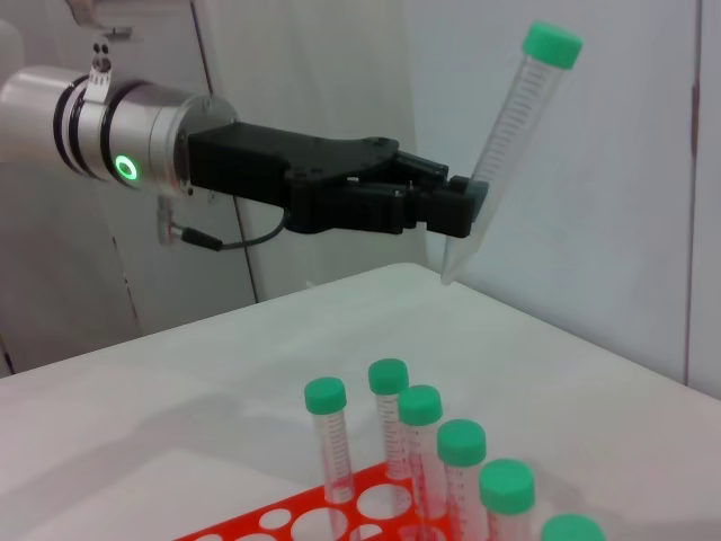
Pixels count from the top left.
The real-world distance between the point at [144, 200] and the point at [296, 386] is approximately 1.79m.
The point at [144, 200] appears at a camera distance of 2.25m.
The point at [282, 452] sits 0.53m from the camera.
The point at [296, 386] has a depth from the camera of 0.62m.
